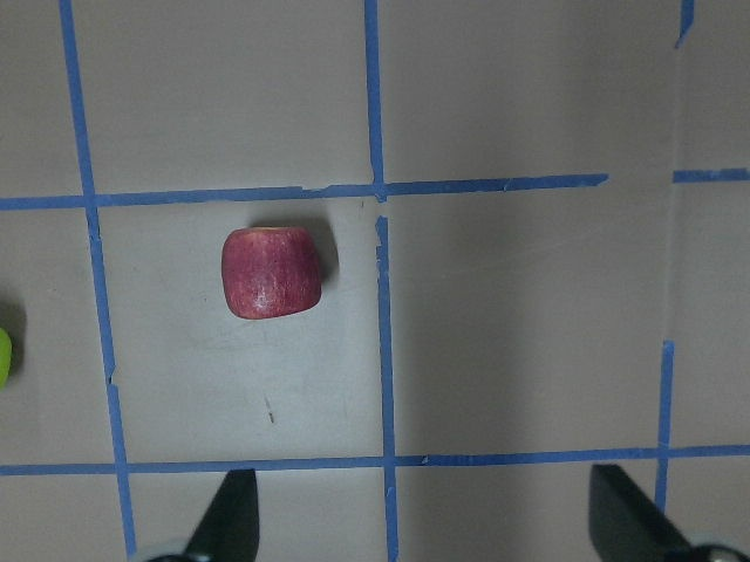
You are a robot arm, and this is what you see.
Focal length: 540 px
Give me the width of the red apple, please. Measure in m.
0.068 meters
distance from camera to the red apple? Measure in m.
0.383 meters
